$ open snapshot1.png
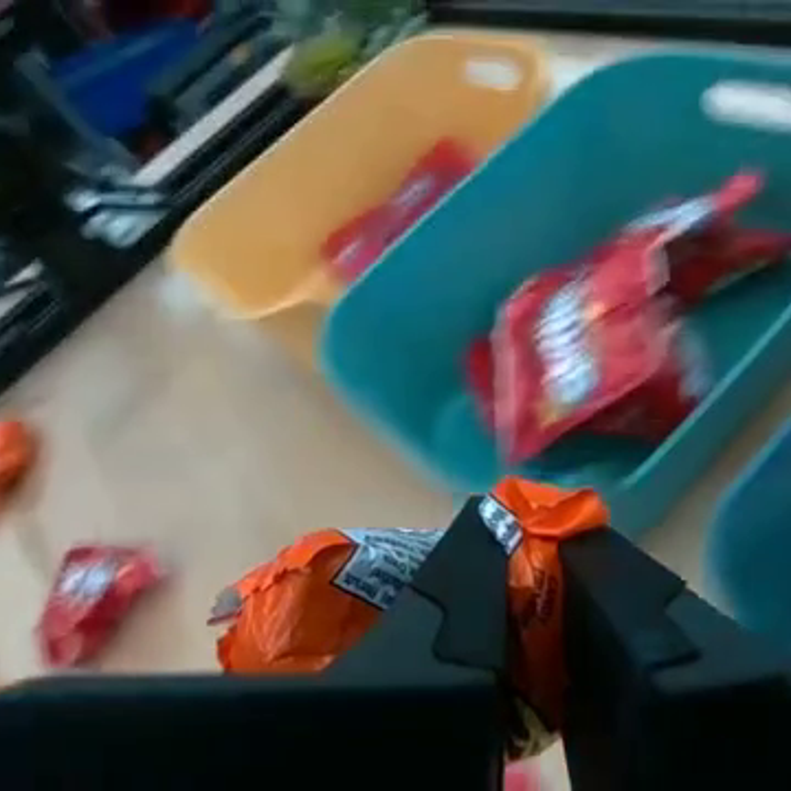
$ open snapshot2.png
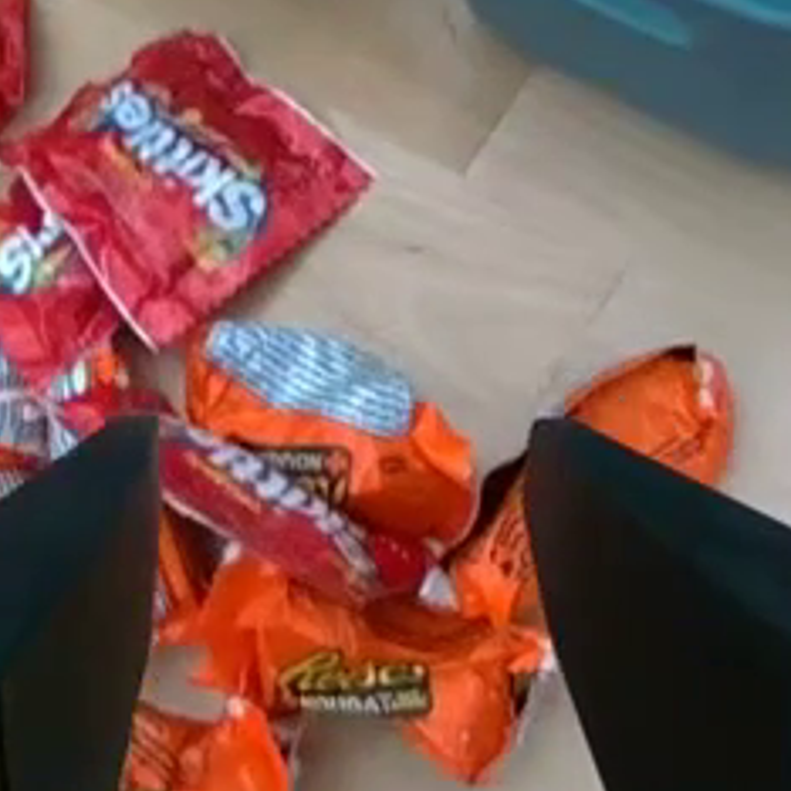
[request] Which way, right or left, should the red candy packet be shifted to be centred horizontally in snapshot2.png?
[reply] right
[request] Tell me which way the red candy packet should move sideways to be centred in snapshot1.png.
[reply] right
